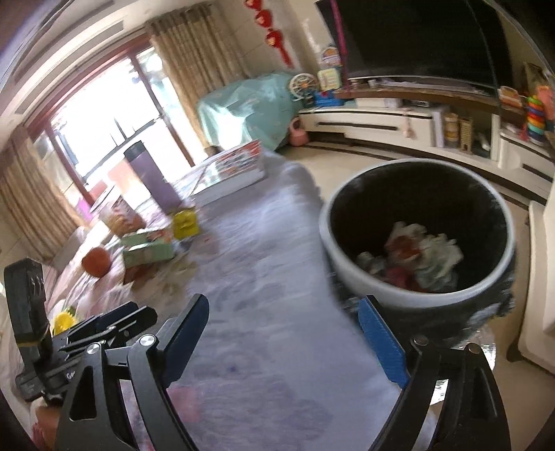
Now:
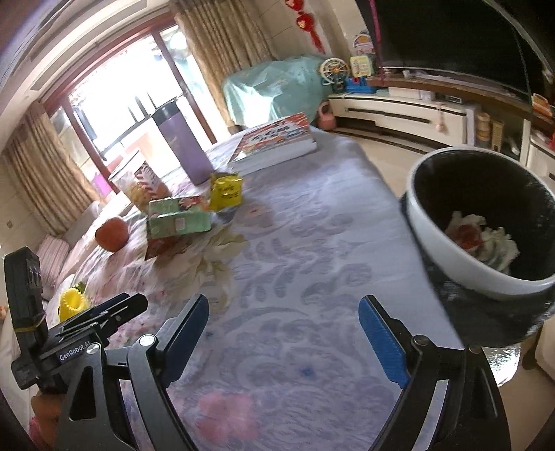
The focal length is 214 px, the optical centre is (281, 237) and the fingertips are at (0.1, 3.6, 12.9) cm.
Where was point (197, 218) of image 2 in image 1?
[162, 248]
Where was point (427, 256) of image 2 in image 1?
[336, 275]
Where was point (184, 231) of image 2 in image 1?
[152, 260]
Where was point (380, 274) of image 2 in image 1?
[290, 291]
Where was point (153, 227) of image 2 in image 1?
[126, 258]
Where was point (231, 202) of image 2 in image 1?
[190, 232]
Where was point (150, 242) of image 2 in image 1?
[126, 270]
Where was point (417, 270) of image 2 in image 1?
[320, 288]
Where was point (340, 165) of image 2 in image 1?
[279, 193]
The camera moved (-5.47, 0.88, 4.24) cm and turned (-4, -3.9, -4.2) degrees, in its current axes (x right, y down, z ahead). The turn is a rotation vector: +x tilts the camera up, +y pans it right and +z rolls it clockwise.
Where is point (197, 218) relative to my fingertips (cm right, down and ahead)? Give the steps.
Same point in image 1: (162, 248)
Lens distortion: too large to triangulate
Depth by eye ~ 26.7 cm
Right of the camera ~ -11.1 cm
Down from the camera ~ -2.6 cm
Offset = (right, down, depth) - fingertips = (-11.1, -2.6, 26.7) - (0.1, 3.6, 12.9) = (-11.2, -6.2, 13.8) cm
If I closed now, would that point be between the fingertips? no
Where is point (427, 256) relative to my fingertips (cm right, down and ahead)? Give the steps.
Same point in image 1: (336, 275)
Lens distortion: too large to triangulate
Depth by eye ~ 13.6 cm
Right of the camera ~ 11.2 cm
Down from the camera ~ 1.4 cm
Offset = (right, down, depth) - fingertips = (11.2, 1.4, 13.6) - (0.1, 3.6, 12.9) = (11.1, -2.2, 0.7) cm
If I closed now, would that point be between the fingertips? no
